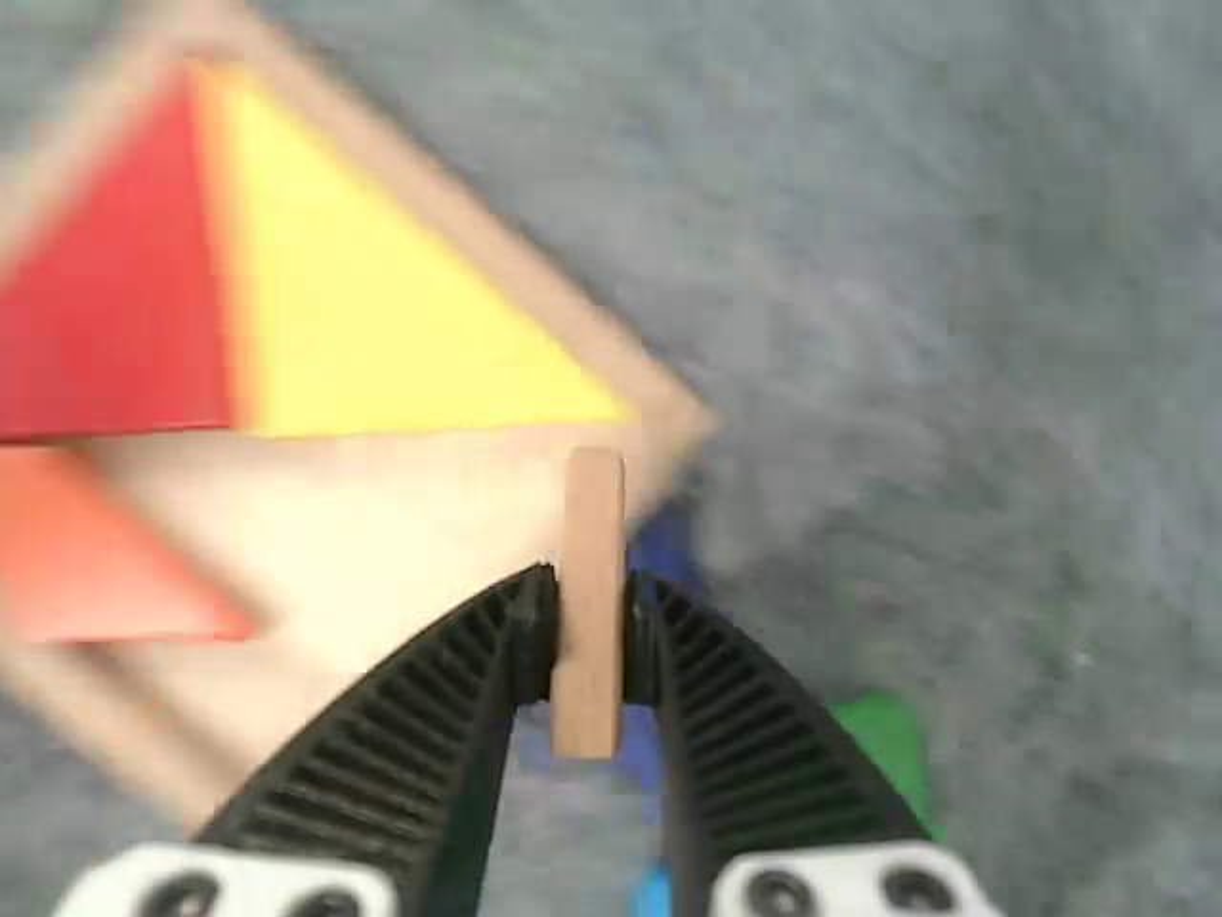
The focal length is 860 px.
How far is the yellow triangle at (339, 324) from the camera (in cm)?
15.8
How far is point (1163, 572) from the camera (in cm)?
17.9
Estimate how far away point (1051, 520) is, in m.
0.177
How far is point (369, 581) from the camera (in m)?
0.165
